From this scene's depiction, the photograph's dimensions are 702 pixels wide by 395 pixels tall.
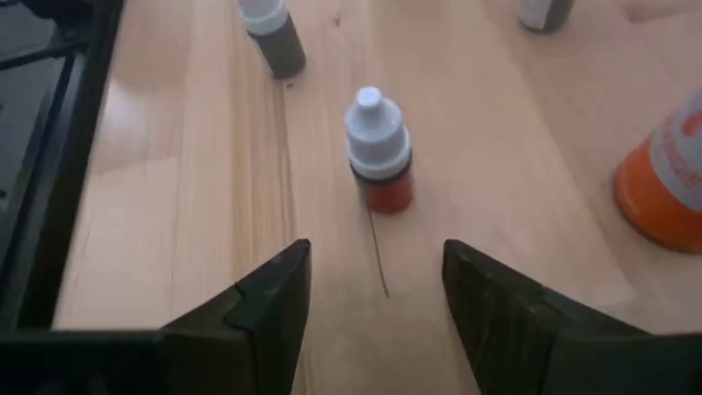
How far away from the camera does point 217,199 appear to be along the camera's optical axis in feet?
0.43

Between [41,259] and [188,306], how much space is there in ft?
0.23

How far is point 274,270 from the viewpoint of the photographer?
7.8cm

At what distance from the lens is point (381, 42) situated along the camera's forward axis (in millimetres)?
150

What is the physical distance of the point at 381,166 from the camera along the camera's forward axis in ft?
0.30

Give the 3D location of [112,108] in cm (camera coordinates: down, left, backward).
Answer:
(-4.2, 11.1, -16.5)

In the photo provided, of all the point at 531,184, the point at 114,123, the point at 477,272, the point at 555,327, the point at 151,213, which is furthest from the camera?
the point at 114,123

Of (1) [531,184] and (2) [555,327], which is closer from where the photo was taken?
(2) [555,327]

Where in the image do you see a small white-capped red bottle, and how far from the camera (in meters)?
(378, 154), 0.088 meters

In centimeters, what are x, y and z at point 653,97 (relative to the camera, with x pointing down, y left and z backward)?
(-3.3, -10.1, -11.7)

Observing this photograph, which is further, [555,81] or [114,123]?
[114,123]

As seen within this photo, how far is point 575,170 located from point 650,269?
0.03 metres

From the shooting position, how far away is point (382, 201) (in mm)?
108

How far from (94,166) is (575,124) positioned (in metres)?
0.19

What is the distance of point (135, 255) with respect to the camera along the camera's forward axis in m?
0.13

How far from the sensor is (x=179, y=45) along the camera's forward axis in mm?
175

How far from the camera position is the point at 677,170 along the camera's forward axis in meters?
0.08

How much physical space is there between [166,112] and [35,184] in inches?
2.38
